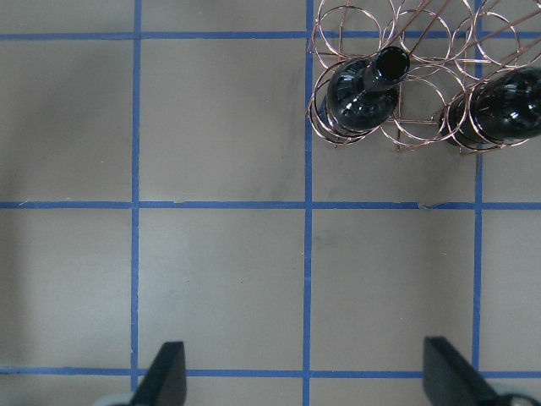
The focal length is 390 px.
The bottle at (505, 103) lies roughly 35.2 cm from the fingertips.
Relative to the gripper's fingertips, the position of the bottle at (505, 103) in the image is higher.
